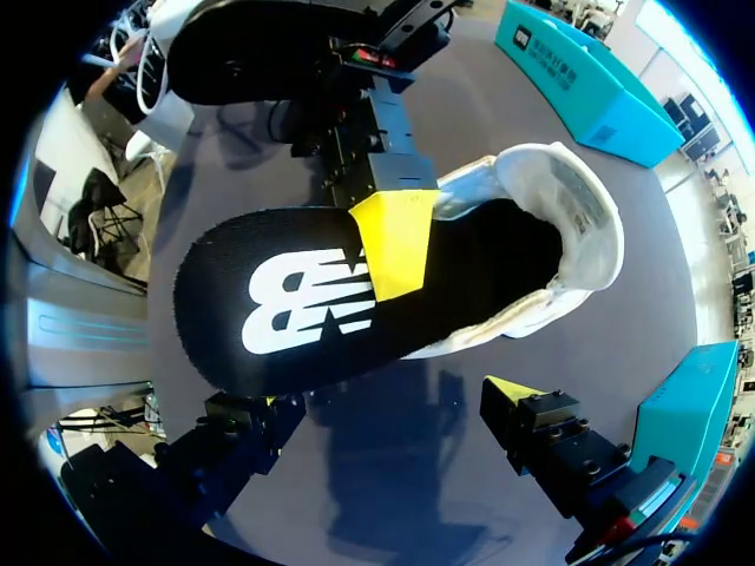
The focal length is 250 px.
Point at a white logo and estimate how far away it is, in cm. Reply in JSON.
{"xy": [261, 339], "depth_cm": 6.2}
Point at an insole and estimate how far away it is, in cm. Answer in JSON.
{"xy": [278, 315], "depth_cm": 6.5}
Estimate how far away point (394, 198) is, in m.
0.071
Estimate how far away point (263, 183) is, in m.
0.232
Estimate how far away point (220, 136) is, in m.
0.249
